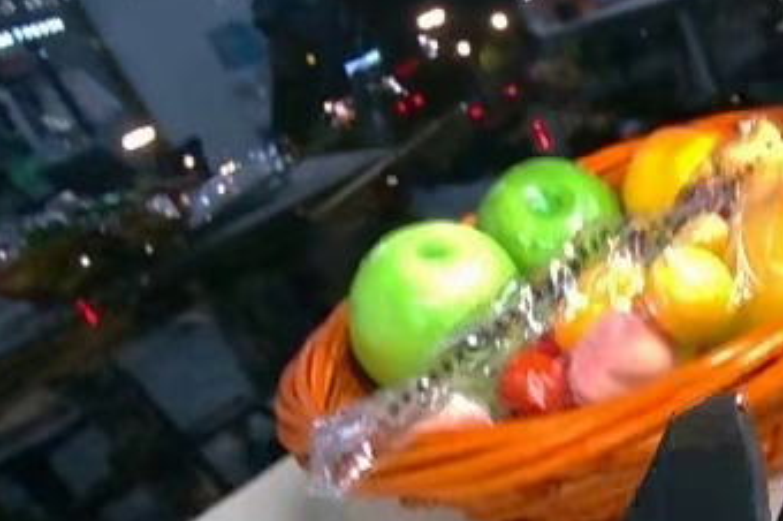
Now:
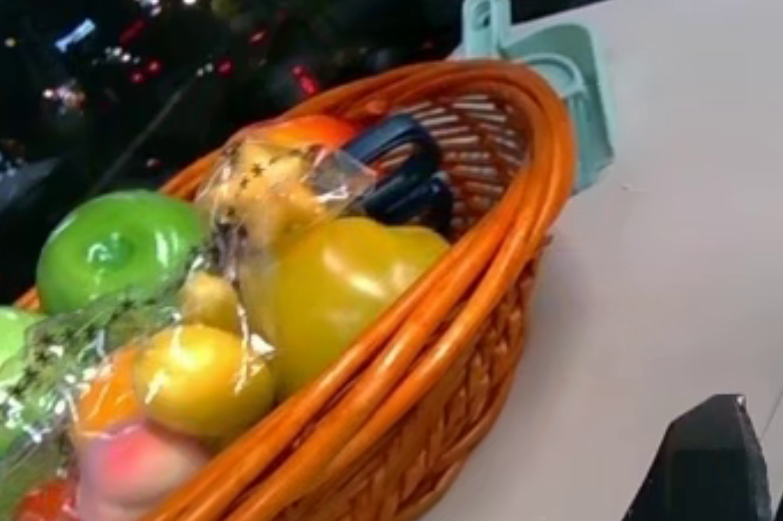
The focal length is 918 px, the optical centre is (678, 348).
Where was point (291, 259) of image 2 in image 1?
[772, 218]
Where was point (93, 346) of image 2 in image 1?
[574, 257]
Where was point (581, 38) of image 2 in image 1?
out of view
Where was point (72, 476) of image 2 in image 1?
[556, 352]
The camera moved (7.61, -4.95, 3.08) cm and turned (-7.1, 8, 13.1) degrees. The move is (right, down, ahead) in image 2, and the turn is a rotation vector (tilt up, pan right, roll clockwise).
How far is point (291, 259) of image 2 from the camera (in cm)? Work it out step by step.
Match in image 1: (772, 218)
Lens distortion: small
With the camera's turn undone = (772, 218) rotated by (7.1, -8, -13.1) degrees = (599, 97)
Shift in x = 599 - 291 = 308 px
Pixels from centre = 599 - 678 = -79 px
Depth = (focal length * move right - pixels from centre * move ahead) / shift = (918 * 7.61 - (-79) * 3.08) / 308 = (6985.98 - (-243.32)) / 308 = 7229.3 / 308 = 23.5 cm
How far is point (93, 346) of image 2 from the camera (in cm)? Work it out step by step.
Match in image 1: (574, 257)
Lens distortion: too large to triangulate
Estimated depth ≈ 24.1 cm
